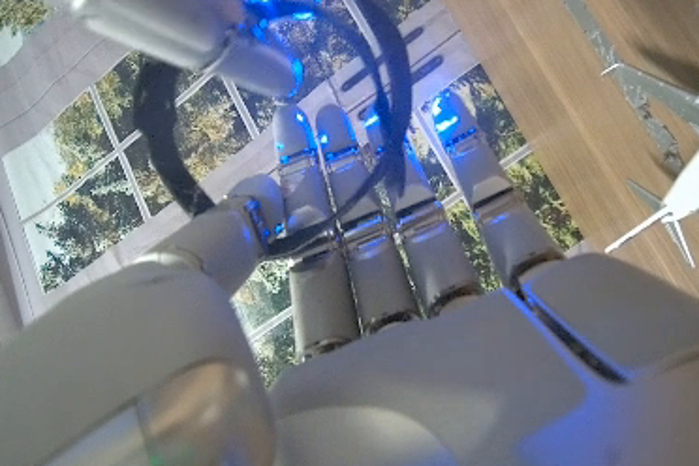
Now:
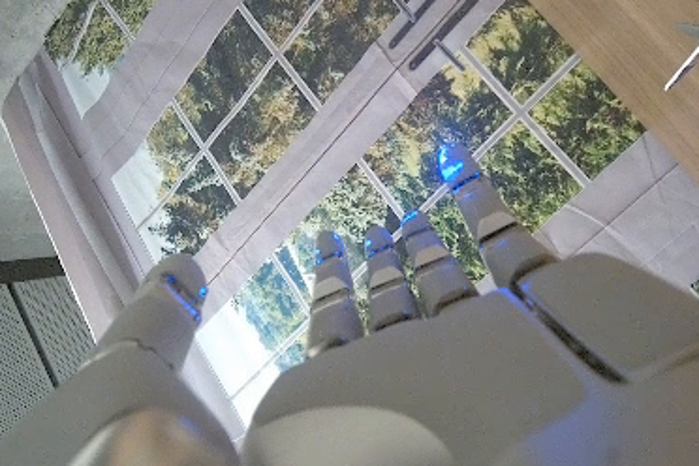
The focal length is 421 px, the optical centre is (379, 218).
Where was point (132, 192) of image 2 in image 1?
[25, 179]
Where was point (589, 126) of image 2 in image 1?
hidden
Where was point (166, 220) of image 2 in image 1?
[59, 220]
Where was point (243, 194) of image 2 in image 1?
[154, 211]
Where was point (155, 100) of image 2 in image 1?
[71, 81]
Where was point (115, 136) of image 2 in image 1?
[17, 110]
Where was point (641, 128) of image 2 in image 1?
[579, 236]
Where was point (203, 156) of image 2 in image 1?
[116, 158]
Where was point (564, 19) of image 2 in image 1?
[519, 108]
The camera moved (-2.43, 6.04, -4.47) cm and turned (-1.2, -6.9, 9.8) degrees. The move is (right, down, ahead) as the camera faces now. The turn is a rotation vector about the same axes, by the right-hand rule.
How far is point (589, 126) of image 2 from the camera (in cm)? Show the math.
Match in image 1: hidden, so can't triangulate
Depth ≈ 49.9 cm
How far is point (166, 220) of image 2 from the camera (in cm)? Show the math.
Match in image 1: (59, 220)
Lens distortion: small
With the camera's turn undone = (59, 220) rotated by (1.2, 6.9, -9.8) degrees = (136, 257)
Parallax in y = 257 − 220 = 37 px
Pixels from centre = 257 − 218 = 39 px
Depth = (focal length × move down − pixels from centre × move ahead) / parallax = (421 × 6.04 − 39 × (-4.47)) / 37 = (2542.84 − (-174.33)) / 37 = 2717.17 / 37 = 73.4 cm
